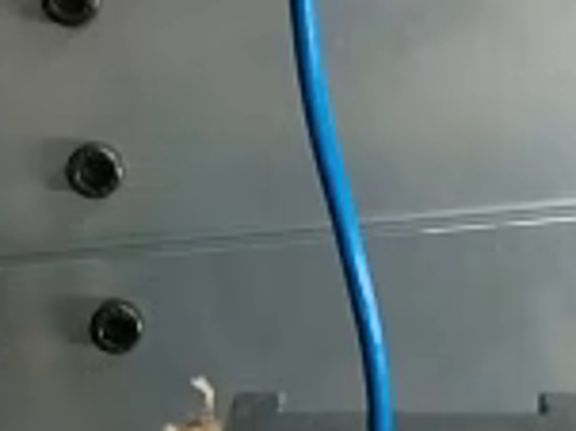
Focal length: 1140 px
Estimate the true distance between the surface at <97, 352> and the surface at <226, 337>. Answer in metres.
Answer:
around 0.025 m
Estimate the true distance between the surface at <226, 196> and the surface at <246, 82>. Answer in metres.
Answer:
around 0.021 m
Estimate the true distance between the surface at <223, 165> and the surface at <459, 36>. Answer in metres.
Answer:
around 0.050 m
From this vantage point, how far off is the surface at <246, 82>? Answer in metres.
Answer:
around 0.215 m
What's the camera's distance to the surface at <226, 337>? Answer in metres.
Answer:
around 0.224 m
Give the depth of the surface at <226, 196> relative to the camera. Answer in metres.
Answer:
around 0.219 m
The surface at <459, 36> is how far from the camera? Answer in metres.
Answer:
around 0.213 m
